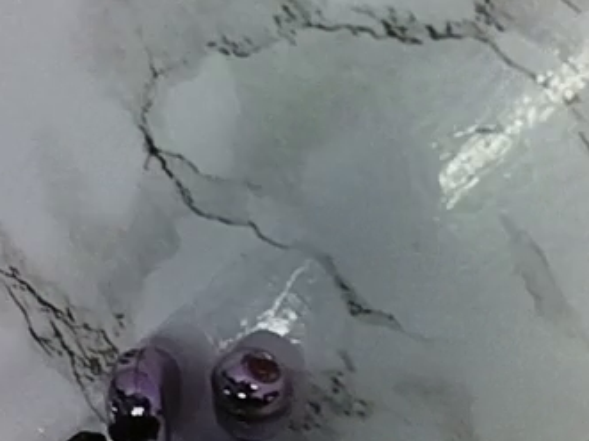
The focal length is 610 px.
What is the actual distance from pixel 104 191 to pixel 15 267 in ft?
0.080

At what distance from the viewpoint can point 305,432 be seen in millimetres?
102

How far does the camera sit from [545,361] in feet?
0.314

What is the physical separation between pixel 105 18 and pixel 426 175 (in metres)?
0.064

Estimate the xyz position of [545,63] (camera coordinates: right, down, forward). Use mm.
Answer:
(42, -26, 94)

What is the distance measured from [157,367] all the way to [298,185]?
1.49 inches

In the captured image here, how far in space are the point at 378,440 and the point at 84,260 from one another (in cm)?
6.0

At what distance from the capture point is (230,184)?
0.102 metres

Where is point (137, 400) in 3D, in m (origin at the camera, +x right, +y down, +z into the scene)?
(-0.025, 0.029, 0.094)

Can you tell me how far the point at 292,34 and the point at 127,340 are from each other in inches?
2.39

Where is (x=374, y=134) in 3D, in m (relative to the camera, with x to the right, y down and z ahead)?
(0.013, -0.014, 0.098)

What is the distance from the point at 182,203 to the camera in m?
0.104

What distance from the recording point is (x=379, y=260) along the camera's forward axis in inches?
3.90

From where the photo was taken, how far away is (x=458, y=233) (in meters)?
0.097

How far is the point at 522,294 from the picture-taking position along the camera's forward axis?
9.6 centimetres

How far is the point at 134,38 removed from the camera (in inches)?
4.09

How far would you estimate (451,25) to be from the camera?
0.096m

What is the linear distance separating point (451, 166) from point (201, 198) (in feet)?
0.137
